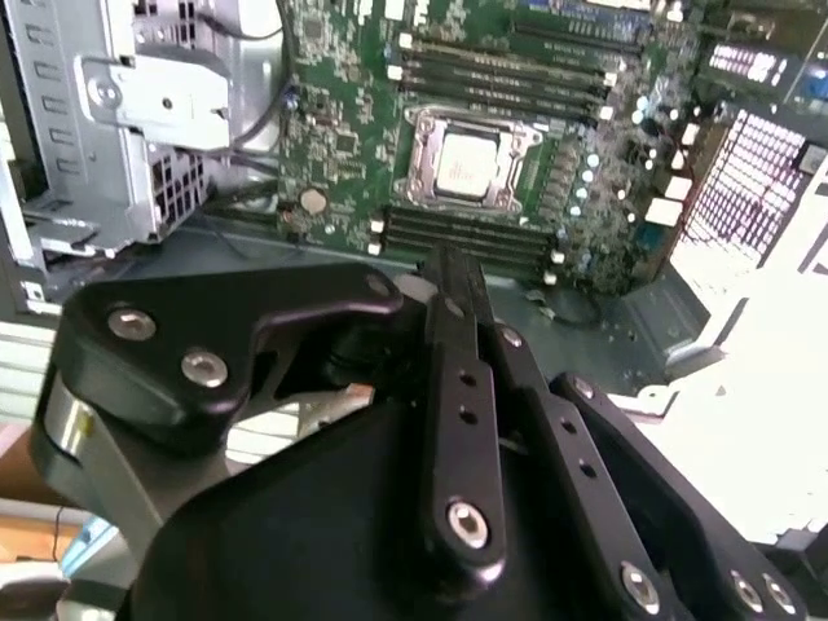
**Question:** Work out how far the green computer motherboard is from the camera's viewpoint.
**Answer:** about 38.0 centimetres

